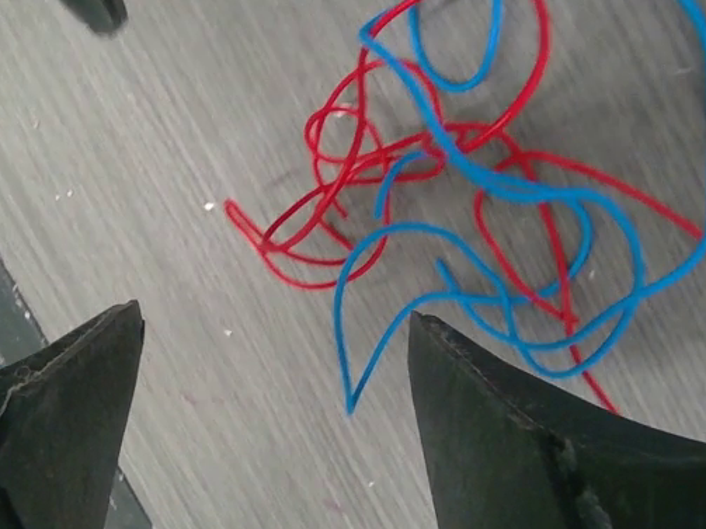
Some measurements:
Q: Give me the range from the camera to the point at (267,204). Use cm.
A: Around 20.0 centimeters
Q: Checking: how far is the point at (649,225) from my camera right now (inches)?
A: Around 6.3 inches
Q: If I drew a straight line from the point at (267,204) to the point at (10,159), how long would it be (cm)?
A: Around 12.7 centimeters
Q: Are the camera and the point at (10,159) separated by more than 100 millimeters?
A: Yep
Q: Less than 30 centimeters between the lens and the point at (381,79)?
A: Yep
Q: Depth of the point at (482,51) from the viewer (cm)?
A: Around 15.9 centimeters
